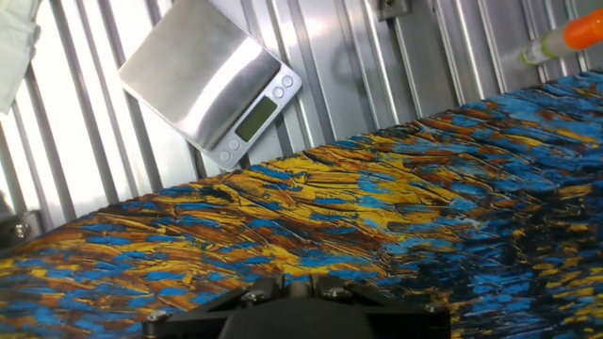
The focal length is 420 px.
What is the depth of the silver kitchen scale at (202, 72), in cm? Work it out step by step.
Physical size ≈ 12.3 cm
Edge pixels: (150, 32), (266, 127)
Size in the image = √((266 - 150)² + (127 - 32)²) = 150 px
Distance from the camera = focal length × physical size / size in the image = 420 × 12.3 / 150 = 34.4 cm
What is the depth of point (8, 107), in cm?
36.6
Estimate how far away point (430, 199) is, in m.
0.382
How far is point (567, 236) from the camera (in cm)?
38.8
